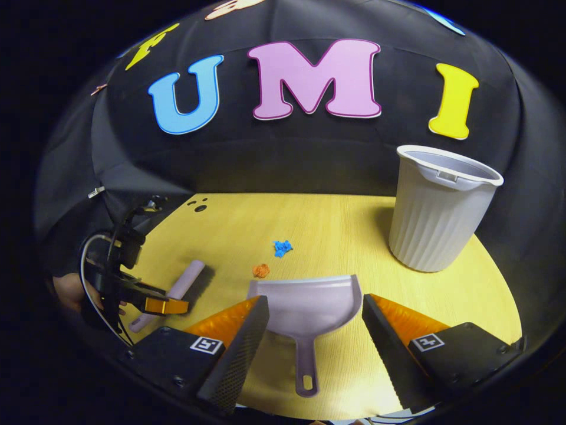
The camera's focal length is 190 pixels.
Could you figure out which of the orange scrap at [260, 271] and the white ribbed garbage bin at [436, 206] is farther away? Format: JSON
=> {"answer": "orange scrap"}
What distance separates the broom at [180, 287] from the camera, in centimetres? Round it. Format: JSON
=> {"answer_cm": 30}
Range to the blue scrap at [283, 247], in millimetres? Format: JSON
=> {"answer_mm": 427}
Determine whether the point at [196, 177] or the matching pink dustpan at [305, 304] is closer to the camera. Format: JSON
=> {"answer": "matching pink dustpan at [305, 304]"}
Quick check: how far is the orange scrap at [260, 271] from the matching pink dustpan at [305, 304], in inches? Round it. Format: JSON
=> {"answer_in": 5}
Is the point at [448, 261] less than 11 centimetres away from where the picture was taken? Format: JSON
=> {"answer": false}
